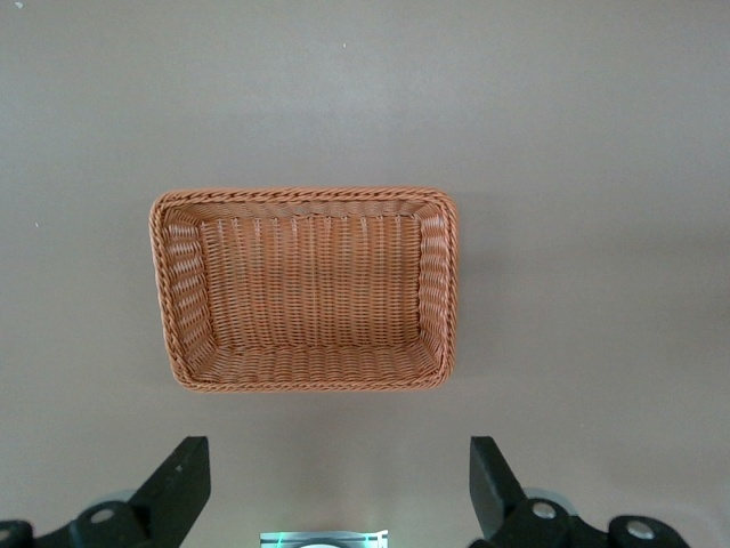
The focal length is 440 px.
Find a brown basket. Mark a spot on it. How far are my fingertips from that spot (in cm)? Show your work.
Where the fingertips would meet: pixel (340, 446), depth ≈ 16.4 cm
Brown basket: pixel (292, 288), depth ≈ 56.2 cm
Ahead = object depth - fingertip depth = 56.2 - 16.4 = 39.8 cm
Right of the fingertips ≈ -8.6 cm
Down from the fingertips ≈ -5.1 cm
Straight-line distance = sqrt(ahead^2 + right^2 + down^2) = sqrt(39.8^2 + (-8.6)^2 + (-5.1)^2) = 41.0 cm
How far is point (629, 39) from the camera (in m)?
0.504
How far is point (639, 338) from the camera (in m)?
0.593
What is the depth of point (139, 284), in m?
0.563
